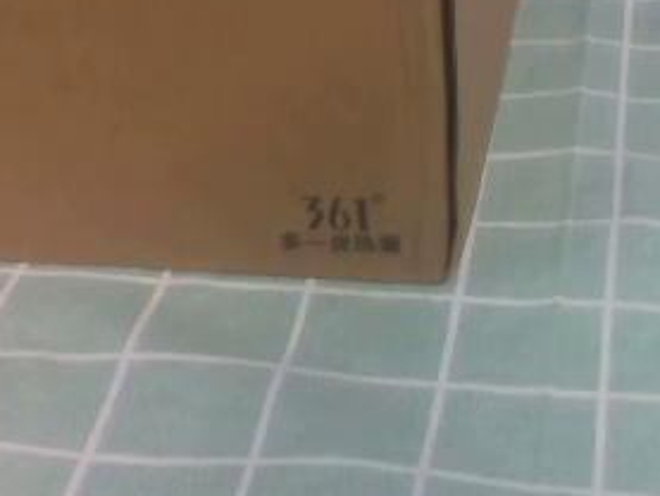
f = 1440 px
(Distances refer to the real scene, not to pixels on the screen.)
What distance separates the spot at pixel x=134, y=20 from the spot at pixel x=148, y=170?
52 mm
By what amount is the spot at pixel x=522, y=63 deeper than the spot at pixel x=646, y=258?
96 mm
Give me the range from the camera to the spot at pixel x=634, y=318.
426 mm
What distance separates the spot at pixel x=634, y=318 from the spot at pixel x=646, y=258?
29 mm
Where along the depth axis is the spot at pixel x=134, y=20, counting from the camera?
393 mm
